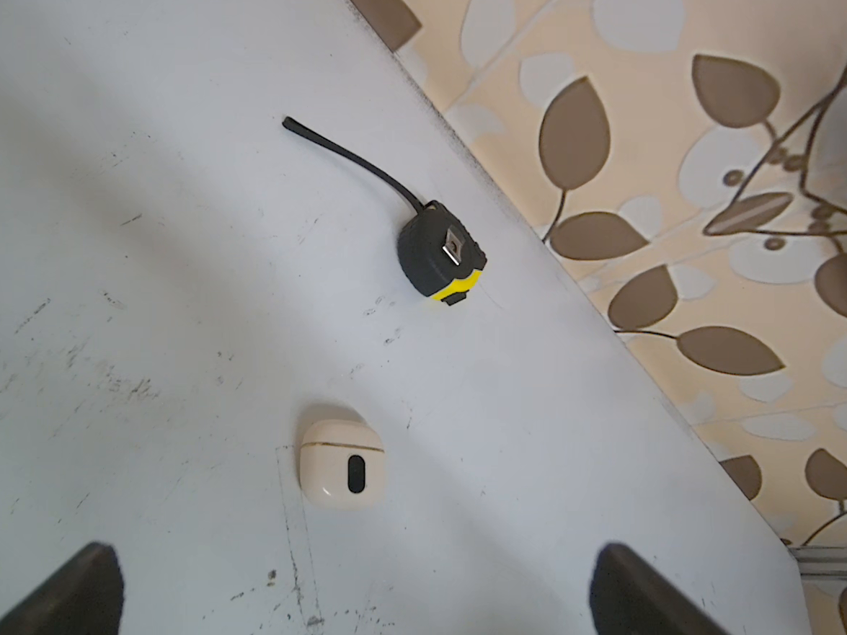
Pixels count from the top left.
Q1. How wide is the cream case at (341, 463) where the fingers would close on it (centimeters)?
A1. 5.1 centimeters.

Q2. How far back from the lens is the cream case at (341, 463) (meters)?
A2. 0.267 meters.

